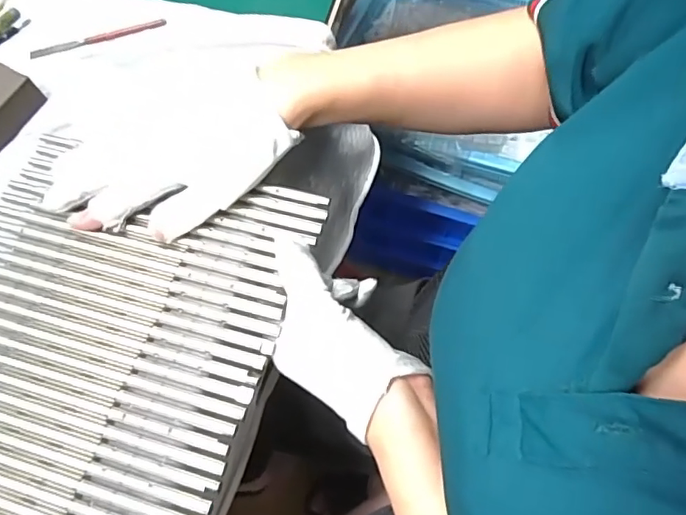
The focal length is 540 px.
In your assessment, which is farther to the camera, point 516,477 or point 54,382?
point 54,382

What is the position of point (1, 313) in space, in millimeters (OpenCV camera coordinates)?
(-212, 35, 334)

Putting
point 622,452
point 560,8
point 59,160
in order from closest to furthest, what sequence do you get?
point 622,452, point 560,8, point 59,160

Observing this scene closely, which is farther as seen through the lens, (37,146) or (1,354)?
(37,146)

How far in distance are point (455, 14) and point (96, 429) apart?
0.754 m

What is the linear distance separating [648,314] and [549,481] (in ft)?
0.241

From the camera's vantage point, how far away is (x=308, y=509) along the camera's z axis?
0.784 meters

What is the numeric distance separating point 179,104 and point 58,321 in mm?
164

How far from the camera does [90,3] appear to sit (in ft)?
1.393

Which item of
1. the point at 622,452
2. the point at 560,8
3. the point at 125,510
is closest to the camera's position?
the point at 622,452

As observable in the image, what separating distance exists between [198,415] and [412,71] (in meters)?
0.246

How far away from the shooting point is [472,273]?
10.14 inches

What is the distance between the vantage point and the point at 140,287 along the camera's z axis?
1.099 feet

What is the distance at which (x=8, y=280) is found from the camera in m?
0.343

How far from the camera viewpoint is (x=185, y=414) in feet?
0.999

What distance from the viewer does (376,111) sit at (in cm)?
35.8

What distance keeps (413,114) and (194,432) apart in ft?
0.796

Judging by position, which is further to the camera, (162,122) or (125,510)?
(162,122)

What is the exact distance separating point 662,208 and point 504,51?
205mm

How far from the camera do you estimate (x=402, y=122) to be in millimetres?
369

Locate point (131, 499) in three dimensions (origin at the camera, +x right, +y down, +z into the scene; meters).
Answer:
(-0.114, 0.130, 0.289)

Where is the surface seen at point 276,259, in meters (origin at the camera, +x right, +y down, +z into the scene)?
(-0.042, 0.001, 0.336)

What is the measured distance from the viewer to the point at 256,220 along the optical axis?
0.349m
